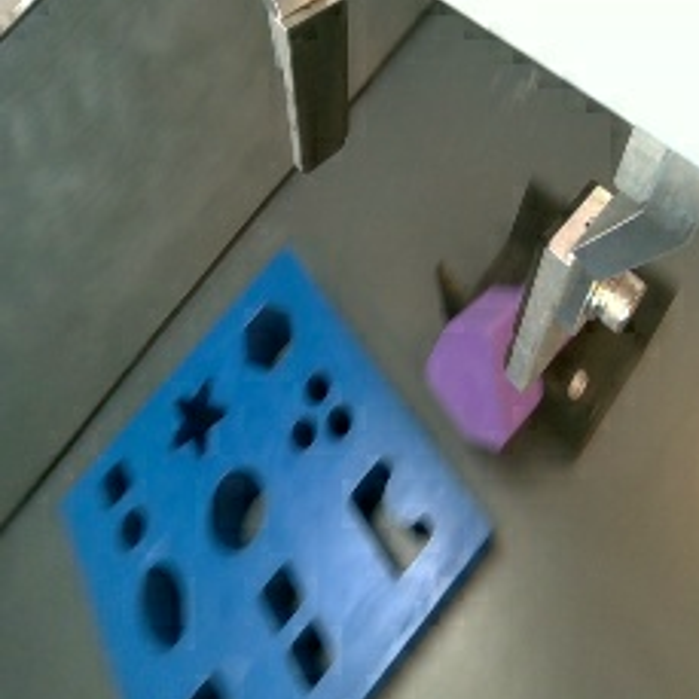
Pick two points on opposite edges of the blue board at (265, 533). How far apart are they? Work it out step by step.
Actual size ≈ 23.9 cm
Opposite edges: (136, 419), (401, 654)
Size in pixels = sqrt((401 - 136)^2 + (654 - 419)^2) = 354 px
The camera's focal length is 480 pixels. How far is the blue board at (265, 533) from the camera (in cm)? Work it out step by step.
Distance = focal length * actual size / size in pixels = 480 * 23.9 / 354 = 32.4 cm
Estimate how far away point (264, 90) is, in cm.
45.4
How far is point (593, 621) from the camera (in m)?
0.298
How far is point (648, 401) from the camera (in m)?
0.332
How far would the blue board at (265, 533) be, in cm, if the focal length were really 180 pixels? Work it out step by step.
Distance = focal length * actual size / size in pixels = 180 * 23.9 / 354 = 12.2 cm
